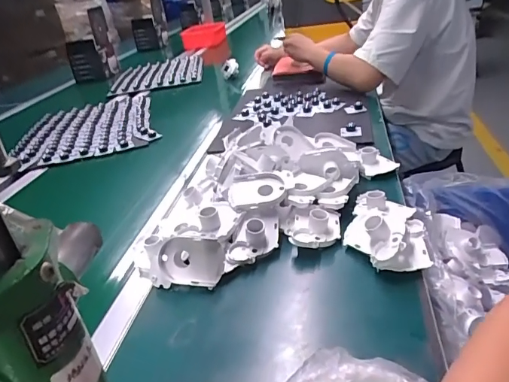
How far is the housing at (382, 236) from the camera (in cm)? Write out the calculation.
Opposite edges: (344, 232), (425, 231)
Physical size ≈ 11.1 cm
Size in pixels = √((425 - 344)² + (232 - 231)²) = 81 px
Focal length ≈ 420 px
Depth = focal length × physical size / size in pixels = 420 × 11.1 / 81 = 57.6 cm
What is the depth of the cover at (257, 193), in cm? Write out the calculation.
Opposite edges: (227, 195), (286, 189)
Physical size ≈ 9.1 cm
Size in pixels = √((286 - 227)² + (195 - 189)²) = 59 px
Depth = focal length × physical size / size in pixels = 420 × 9.1 / 59 = 64.8 cm
